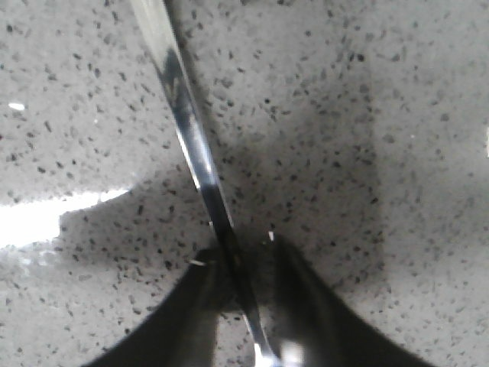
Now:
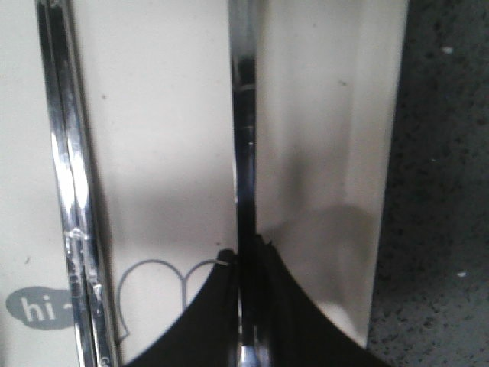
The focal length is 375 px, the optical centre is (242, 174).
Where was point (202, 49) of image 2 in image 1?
out of view
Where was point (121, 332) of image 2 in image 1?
out of view
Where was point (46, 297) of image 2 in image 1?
out of view
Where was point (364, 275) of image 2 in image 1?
out of view
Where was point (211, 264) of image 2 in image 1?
on the gripper
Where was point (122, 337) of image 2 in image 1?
out of view
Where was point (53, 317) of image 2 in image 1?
out of view
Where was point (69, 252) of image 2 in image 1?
out of view
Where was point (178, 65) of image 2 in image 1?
out of view
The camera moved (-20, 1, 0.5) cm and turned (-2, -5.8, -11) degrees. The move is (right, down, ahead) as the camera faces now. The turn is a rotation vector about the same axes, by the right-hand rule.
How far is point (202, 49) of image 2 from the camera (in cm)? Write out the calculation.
Match in image 1: out of view, so can't triangulate
Depth ~ 11.5 cm
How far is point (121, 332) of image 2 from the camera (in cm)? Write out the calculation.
Match in image 1: out of view, so can't triangulate
Depth ~ 14.2 cm
